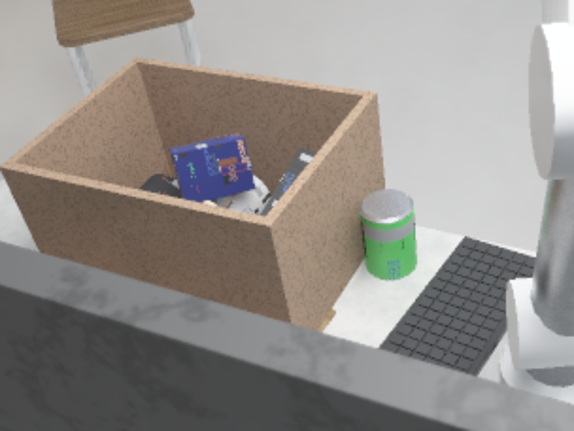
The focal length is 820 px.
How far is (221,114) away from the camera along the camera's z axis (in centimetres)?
127.1

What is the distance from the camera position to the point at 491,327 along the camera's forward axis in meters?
1.024

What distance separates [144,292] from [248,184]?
0.891 m

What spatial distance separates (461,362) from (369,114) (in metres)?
0.353

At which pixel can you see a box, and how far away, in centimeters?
(212, 169), 117.0 centimeters

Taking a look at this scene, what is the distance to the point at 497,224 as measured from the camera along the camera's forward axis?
242.2cm

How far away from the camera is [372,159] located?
1154 mm

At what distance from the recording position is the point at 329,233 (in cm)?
107.0

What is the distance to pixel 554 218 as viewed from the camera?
0.728 m

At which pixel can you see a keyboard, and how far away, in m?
(461,309), 1.063 m

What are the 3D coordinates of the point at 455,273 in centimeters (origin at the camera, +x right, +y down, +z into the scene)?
(23.3, 7.9, 112.0)

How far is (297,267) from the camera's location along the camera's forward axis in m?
1.005

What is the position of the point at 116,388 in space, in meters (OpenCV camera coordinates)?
(-0.067, 0.068, 0.324)

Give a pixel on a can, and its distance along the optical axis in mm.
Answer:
(388,233), 1092 mm

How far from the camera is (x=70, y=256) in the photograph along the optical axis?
45.74 inches
